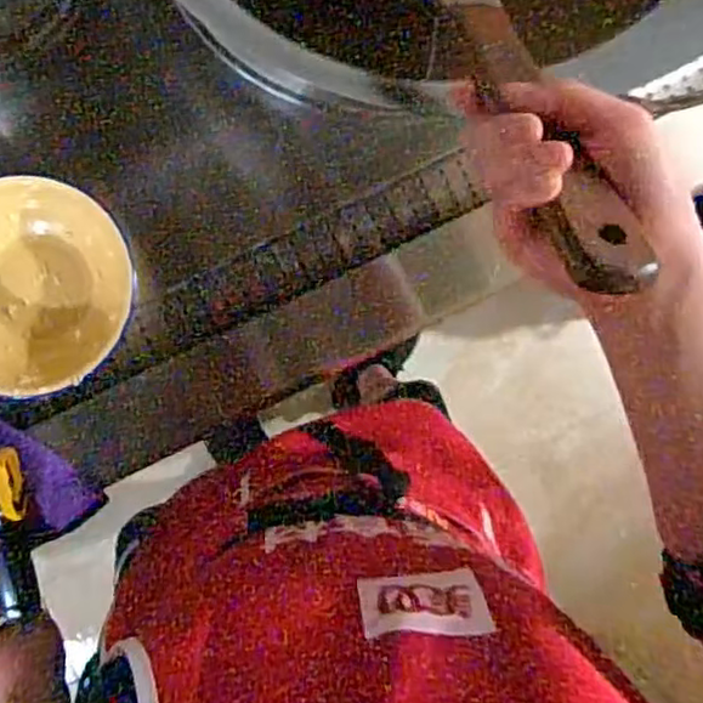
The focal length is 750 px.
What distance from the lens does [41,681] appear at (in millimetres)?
634

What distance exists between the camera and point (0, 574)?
0.62m

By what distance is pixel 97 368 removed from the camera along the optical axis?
0.65 meters

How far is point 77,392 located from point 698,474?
0.47 metres

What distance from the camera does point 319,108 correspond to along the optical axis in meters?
0.69

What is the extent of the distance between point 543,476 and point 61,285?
106.8cm

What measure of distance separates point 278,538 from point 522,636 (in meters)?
0.15

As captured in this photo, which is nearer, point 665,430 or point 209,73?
point 665,430

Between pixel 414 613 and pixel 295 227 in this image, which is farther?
pixel 295 227

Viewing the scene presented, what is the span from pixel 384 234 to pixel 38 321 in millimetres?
344

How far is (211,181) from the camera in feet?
2.28

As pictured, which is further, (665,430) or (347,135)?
(347,135)

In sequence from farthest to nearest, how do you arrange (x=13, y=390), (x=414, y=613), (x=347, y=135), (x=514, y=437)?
(x=514, y=437) > (x=347, y=135) > (x=13, y=390) > (x=414, y=613)

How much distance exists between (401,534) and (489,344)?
41.40 inches

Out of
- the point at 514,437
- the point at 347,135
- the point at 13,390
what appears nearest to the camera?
the point at 13,390

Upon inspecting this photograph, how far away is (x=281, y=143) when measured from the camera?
2.307ft

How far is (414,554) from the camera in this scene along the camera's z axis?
0.44m

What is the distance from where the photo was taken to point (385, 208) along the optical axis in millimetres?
731

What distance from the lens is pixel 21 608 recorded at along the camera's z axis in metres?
0.64

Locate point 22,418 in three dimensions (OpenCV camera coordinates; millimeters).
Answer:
(-286, 58, 628)

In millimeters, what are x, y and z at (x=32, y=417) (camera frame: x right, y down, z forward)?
(-278, 57, 631)

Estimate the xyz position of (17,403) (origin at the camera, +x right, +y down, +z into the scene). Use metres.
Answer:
(-0.291, 0.045, 0.628)

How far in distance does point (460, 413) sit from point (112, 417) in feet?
3.17
